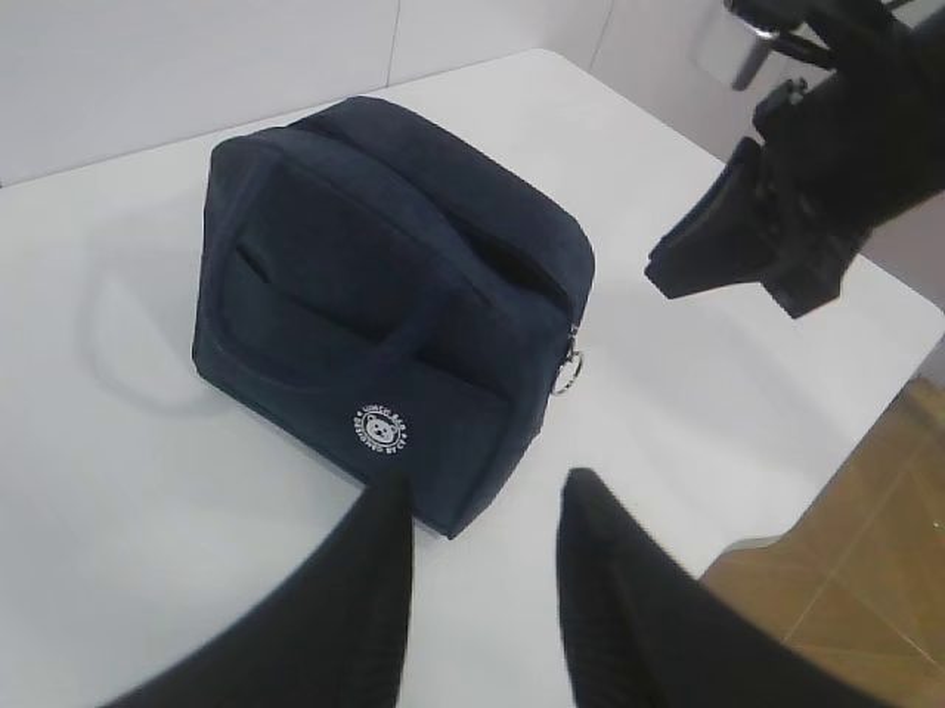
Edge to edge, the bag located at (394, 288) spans 20.1 centimetres.
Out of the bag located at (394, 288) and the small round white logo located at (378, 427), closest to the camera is the bag.
